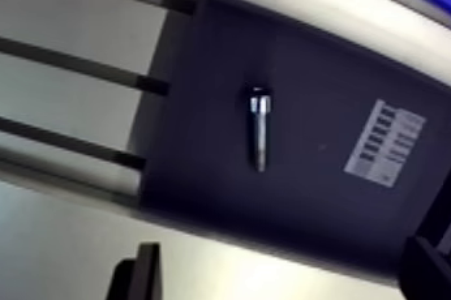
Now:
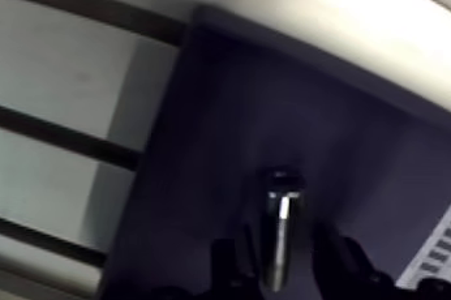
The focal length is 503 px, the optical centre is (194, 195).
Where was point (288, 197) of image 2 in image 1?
[264, 98]
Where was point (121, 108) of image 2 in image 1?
[157, 54]
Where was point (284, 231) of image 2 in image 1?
[264, 123]
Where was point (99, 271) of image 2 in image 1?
[140, 173]
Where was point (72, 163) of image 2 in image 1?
[122, 93]
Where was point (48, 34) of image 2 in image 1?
[111, 9]
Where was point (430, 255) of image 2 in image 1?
[365, 146]
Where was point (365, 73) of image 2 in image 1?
[305, 24]
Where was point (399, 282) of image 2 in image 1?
[347, 167]
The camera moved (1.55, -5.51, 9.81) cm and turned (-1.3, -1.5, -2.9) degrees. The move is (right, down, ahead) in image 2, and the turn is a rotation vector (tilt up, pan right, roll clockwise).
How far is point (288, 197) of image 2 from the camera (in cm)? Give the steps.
In image 1: (264, 98)
Lens distortion: small
With the camera's turn undone = (264, 98) rotated by (1.3, 1.5, 2.9) degrees = (283, 90)
Disparity in y = 90 - 197 = -107 px
Pixels from centre = 90 - 195 = -105 px
Depth = (focal length * move down - pixels from centre * move ahead) / disparity = (503 * (-5.51) - (-105) * 9.81) / (-107) = (-2771.53 - (-1030.05)) / (-107) = -1741.48 / (-107) = 16.3 cm
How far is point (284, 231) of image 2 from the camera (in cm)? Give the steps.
In image 1: (264, 123)
Lens distortion: small
With the camera's turn undone = (264, 123) rotated by (1.3, 1.5, 2.9) degrees = (282, 115)
Disparity in y = 115 - 231 = -116 px
Pixels from centre = 115 - 195 = -80 px
Depth = (focal length * move down - pixels from centre * move ahead) / disparity = (503 * (-5.51) - (-80) * 9.81) / (-116) = (-2771.53 - (-784.8)) / (-116) = -1986.73 / (-116) = 17.1 cm
